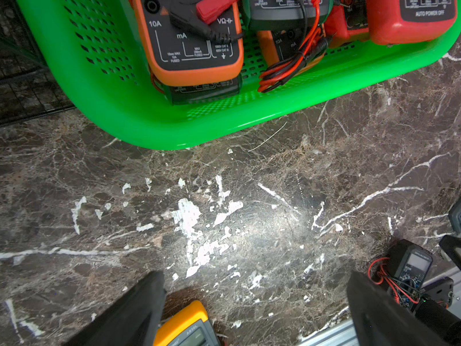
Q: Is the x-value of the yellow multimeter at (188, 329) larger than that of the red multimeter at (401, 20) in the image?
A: No.
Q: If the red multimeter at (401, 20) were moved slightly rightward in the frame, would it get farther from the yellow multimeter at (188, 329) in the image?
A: Yes.
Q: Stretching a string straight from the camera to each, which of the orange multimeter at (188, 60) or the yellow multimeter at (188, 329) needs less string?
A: The orange multimeter.
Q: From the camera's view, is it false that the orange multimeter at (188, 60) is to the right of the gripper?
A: Yes.
